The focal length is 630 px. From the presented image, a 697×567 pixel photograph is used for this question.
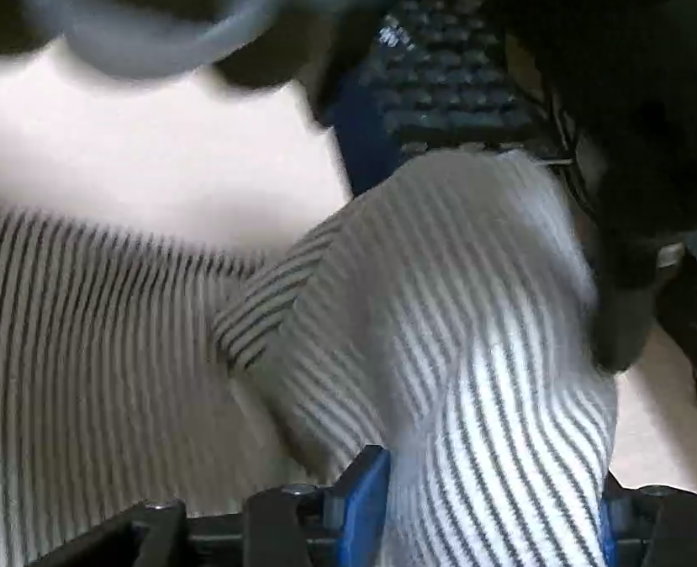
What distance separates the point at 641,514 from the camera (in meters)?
0.09

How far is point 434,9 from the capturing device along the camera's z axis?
0.35m

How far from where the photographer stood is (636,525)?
8.9 centimetres

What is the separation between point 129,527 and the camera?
0.09m

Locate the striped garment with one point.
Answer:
(468, 384)
